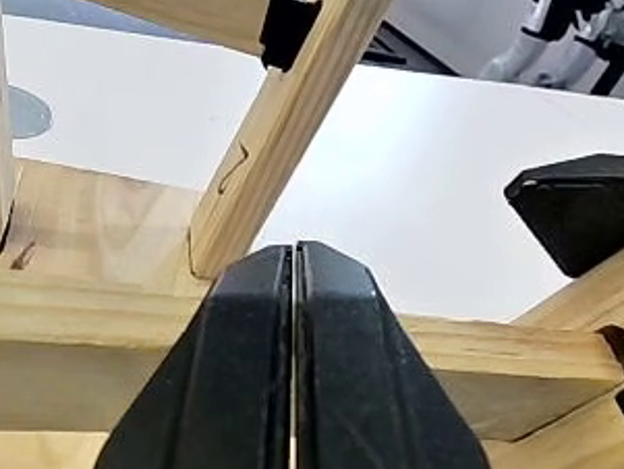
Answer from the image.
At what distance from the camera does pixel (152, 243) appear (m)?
0.293
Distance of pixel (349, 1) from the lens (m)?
0.210
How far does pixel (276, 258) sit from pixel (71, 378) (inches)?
1.4
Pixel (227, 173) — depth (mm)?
273
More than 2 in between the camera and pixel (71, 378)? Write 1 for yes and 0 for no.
1
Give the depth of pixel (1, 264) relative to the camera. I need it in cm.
24.6
